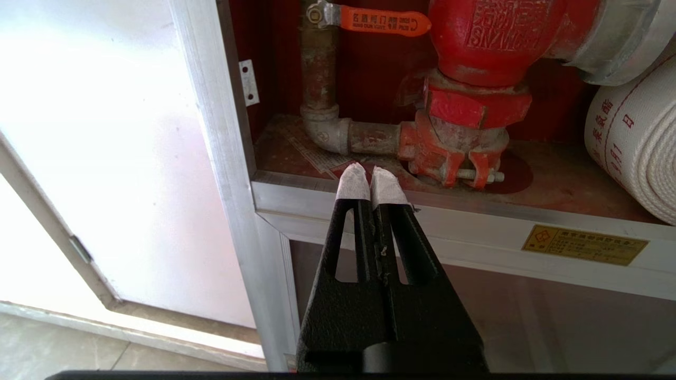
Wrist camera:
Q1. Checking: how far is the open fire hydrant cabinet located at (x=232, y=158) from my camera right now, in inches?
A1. That's 13 in.

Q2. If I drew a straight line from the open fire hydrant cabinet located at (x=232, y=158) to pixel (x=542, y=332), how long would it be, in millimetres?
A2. Somewhere around 397 mm.

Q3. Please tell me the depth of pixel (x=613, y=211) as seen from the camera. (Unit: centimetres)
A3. Maybe 31 cm.

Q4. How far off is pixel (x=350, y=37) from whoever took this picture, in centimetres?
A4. Roughly 40 cm from the viewpoint.

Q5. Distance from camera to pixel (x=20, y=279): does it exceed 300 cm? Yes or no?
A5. No

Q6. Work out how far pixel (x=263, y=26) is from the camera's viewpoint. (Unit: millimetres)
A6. Roughly 378 mm.

